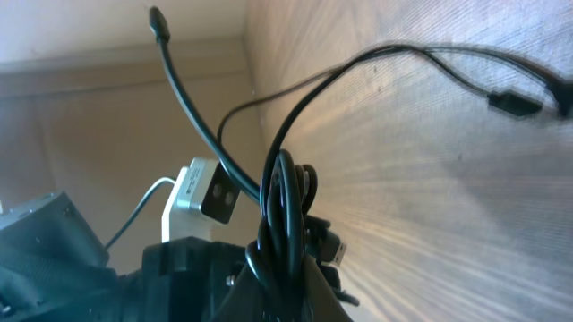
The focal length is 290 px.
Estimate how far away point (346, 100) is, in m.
0.34
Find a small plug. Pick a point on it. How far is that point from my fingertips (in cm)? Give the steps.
Where the fingertips would meet: pixel (282, 266), depth ~ 9.5 cm
Small plug: pixel (516, 104), depth ~ 15.8 cm
Forward = object depth - fingertip depth = 15.8 - 9.5 = 6.3 cm
Right of the fingertips ~ 12.8 cm
Down from the fingertips ~ -6.6 cm
Distance = sqrt(forward**2 + right**2 + down**2) = sqrt(6.3**2 + 12.8**2 + (-6.6)**2) = 15.7 cm
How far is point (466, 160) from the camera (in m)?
0.20
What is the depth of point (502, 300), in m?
0.19
